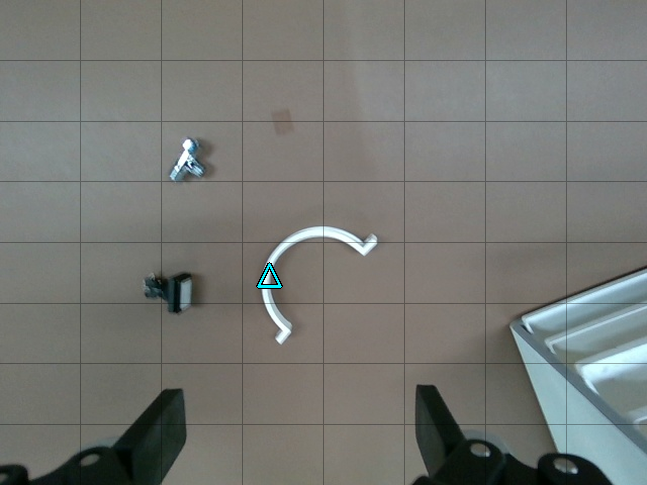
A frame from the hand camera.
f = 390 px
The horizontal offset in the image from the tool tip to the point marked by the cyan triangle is 7 centimeters left.
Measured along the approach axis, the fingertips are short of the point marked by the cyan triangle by 37 centimeters.
